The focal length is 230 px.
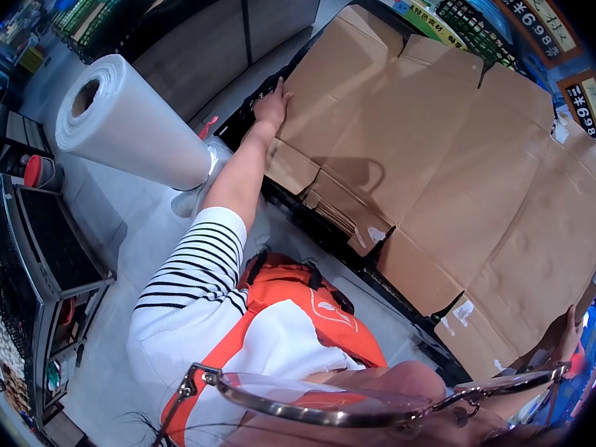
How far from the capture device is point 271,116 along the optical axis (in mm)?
464

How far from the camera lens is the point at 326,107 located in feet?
1.683

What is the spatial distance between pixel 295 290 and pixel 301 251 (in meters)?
1.168

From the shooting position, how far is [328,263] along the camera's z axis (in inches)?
58.18

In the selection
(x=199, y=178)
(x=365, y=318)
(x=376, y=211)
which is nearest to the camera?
(x=199, y=178)

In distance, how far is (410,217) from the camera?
42.9 cm

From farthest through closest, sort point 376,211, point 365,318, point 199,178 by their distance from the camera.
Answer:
point 365,318, point 376,211, point 199,178

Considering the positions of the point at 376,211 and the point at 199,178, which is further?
the point at 376,211

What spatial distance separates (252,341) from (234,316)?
0.109 ft

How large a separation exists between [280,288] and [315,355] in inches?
5.08

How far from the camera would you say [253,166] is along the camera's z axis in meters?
0.372

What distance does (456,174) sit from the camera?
0.366 m

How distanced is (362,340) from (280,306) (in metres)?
0.137

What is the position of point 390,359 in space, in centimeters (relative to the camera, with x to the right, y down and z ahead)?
(82.0, 118.0, 161.7)

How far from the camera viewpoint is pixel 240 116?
19.60 inches

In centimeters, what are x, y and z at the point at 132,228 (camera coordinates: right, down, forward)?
(-115.1, 3.0, 128.6)

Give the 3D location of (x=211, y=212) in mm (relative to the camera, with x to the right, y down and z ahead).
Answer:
(-109, -14, 276)

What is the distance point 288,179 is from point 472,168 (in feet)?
1.359

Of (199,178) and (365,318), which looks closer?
(199,178)

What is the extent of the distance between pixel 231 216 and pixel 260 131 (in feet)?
0.760

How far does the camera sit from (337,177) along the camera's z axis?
1.775ft

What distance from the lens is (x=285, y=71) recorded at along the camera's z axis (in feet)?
1.608
